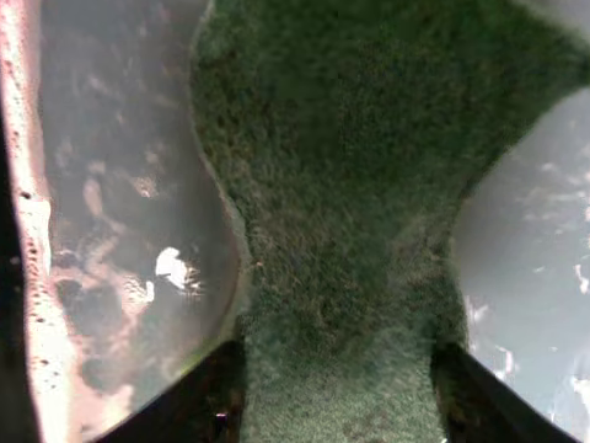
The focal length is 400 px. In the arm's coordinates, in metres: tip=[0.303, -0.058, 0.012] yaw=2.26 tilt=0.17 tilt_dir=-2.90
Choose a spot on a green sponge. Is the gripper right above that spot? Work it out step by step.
Green sponge: pixel (350, 185)
Spot straight below the gripper: (336, 355)
Error right in the picture ~ 0.003 m
Error up in the picture ~ 0.042 m
Picture right, in the arm's axes = (cos(yaw), sin(yaw)) = (cos(2.26), sin(2.26)) = (-0.636, 0.772)
Picture up, in the arm's axes = (-sin(yaw), cos(yaw)) = (-0.772, -0.636)
Move = error right * picture right + error up * picture up = 0.003 * (-0.636, 0.772) + 0.042 * (-0.772, -0.636) = (-0.034, -0.024) m
New position = tip + move = (0.303, -0.058) + (-0.034, -0.024) = (0.269, -0.082) m
Length of the move = sqrt((-0.034)**2 + (-0.024)**2) = 0.042 m
Lined up (within 0.02 m)? 0.042 >= 0.02, so no
